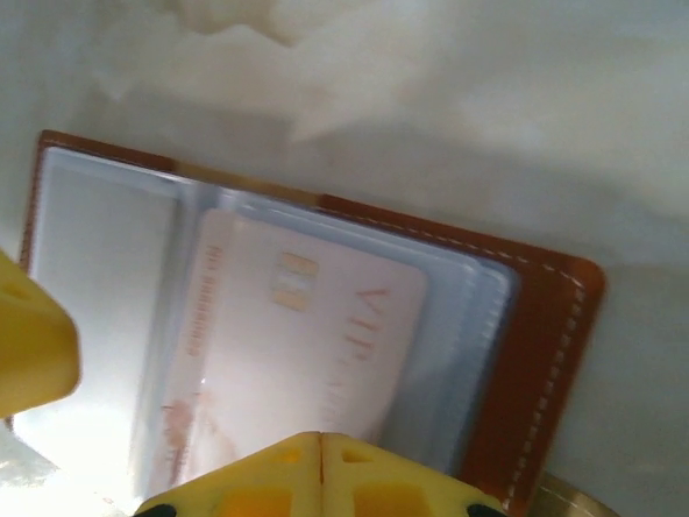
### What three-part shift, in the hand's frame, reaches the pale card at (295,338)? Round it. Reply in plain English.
That's 1cm to the left, 2cm up and 1cm forward.

